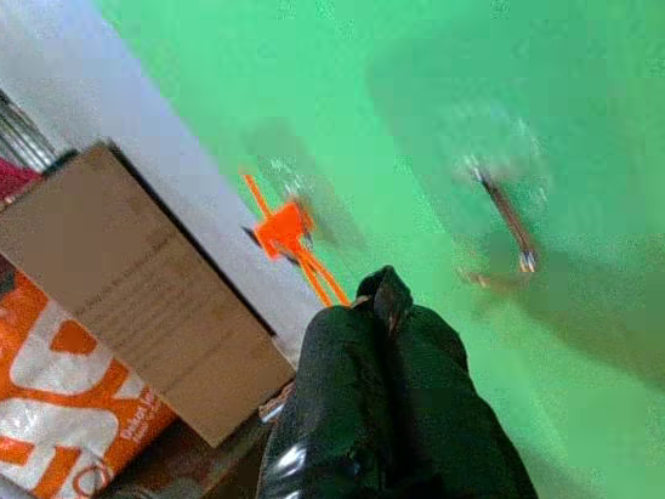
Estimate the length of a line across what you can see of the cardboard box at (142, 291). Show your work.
Actual size ≈ 15.8 cm
Edge pixels: (97, 337), (191, 243)
Size in pixels = √((191 − 97)² + (337 − 243)²) = 133 px
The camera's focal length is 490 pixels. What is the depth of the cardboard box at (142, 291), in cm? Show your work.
Distance from the camera = focal length × actual size ÷ size in pixels = 490 × 15.8 ÷ 133 = 58.2 cm
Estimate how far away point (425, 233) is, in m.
0.14
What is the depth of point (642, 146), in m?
0.07
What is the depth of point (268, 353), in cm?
65.8
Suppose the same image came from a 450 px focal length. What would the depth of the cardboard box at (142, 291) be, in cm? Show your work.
Distance from the camera = focal length × actual size ÷ size in pixels = 450 × 15.8 ÷ 133 = 53.5 cm
